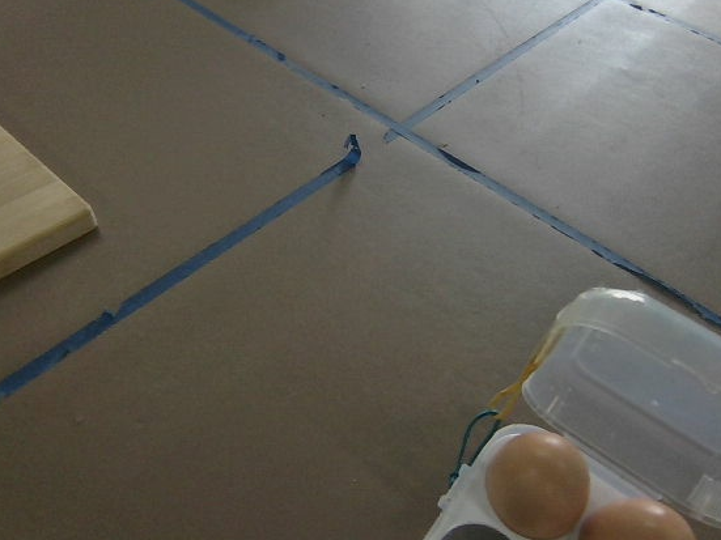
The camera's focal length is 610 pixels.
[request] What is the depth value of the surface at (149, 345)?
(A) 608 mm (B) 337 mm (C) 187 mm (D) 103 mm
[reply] B
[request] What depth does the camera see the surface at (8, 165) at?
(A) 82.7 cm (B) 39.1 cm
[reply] B
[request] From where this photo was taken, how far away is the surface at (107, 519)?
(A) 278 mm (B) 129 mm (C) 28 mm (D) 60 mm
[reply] A
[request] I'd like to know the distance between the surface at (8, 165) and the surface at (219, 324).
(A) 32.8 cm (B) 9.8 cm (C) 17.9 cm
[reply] C
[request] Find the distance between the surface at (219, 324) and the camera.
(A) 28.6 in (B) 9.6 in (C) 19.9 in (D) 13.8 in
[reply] D
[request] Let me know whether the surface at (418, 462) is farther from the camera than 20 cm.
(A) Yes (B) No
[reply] A
